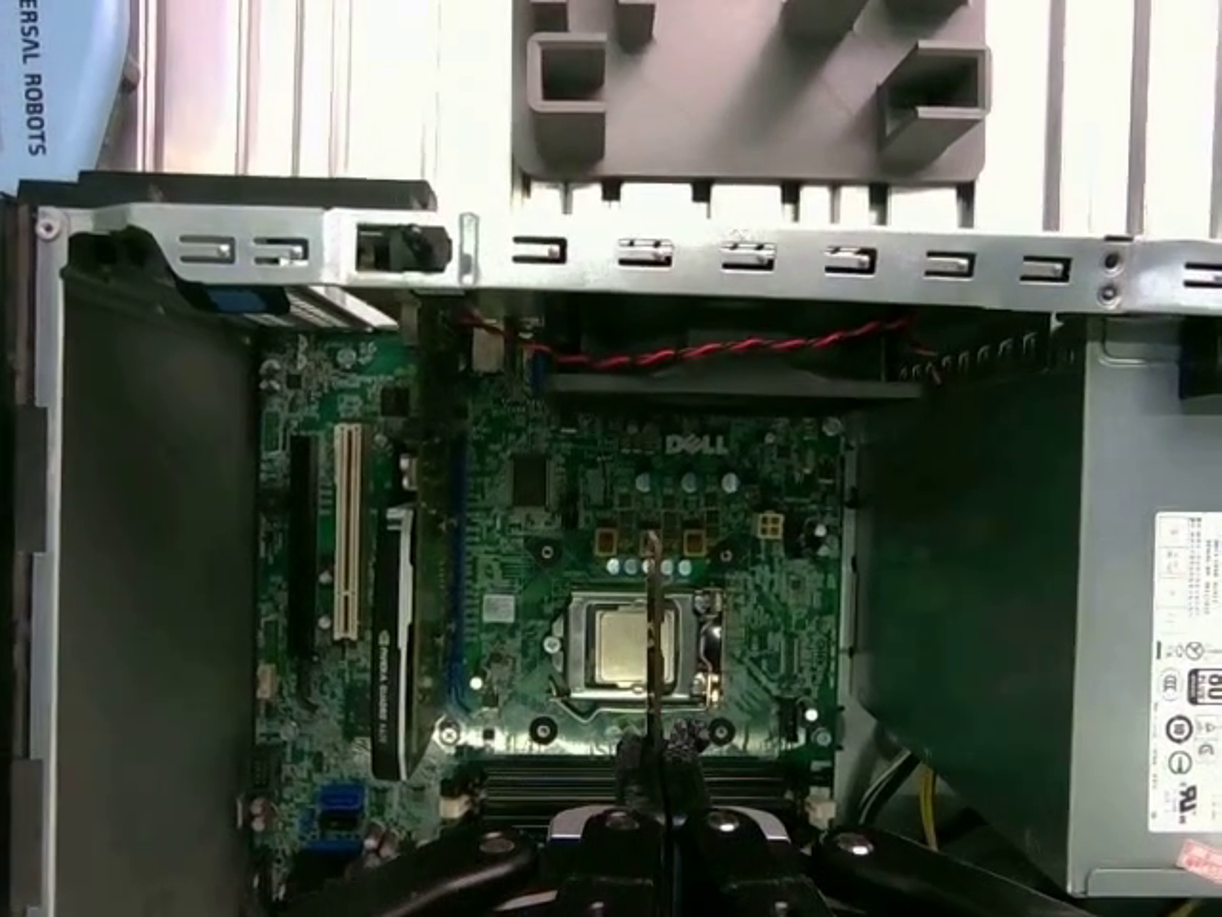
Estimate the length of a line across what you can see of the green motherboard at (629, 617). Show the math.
Real size ≈ 24.2 cm
Edge pixels: (261, 609), (839, 622)
Size in the image = √((839 - 261)² + (622 - 609)²) = 578 px
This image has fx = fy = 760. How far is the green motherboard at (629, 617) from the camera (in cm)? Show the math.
Depth = focal length × real size / size in the image = 760 × 24.2 / 578 = 31.8 cm
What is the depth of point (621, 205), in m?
0.330
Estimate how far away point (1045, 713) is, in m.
0.190
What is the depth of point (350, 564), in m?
0.300
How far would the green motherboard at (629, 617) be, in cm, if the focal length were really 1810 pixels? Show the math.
Depth = focal length × real size / size in the image = 1810 × 24.2 / 578 = 75.8 cm
